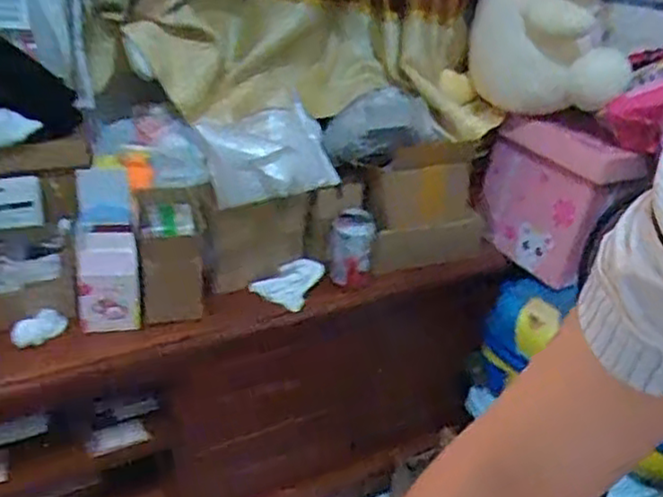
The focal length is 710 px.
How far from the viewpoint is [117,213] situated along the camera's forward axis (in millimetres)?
992

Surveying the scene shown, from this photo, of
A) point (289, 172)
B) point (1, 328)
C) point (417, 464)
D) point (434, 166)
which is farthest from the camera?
point (417, 464)

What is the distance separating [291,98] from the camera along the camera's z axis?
1.185m

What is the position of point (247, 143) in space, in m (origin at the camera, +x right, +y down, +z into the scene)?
(-0.118, -0.146, 0.997)

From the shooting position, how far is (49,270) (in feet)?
3.090

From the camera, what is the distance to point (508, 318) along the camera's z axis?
1.228 m

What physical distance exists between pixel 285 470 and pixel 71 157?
64.9cm

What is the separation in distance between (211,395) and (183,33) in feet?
1.807

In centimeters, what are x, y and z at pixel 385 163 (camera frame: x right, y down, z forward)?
(8.4, -13.2, 110.5)

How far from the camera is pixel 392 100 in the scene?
3.678 ft

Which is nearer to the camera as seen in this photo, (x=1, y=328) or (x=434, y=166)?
(x=1, y=328)

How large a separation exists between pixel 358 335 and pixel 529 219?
0.369m

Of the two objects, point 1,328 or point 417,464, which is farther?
point 417,464

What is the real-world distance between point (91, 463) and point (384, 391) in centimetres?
51.2

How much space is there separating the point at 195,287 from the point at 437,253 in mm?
416

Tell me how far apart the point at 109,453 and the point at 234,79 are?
62.0 cm

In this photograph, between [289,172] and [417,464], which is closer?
[289,172]

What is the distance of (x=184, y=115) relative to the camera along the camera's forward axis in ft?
3.551

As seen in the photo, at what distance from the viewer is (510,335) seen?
1217mm

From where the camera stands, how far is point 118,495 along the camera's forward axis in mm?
1220

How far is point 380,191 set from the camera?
3.680ft

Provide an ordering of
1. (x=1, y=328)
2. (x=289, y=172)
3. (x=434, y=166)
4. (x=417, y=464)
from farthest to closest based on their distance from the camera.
1. (x=417, y=464)
2. (x=434, y=166)
3. (x=289, y=172)
4. (x=1, y=328)

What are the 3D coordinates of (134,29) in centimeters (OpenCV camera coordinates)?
(-28.6, -31.8, 103.5)
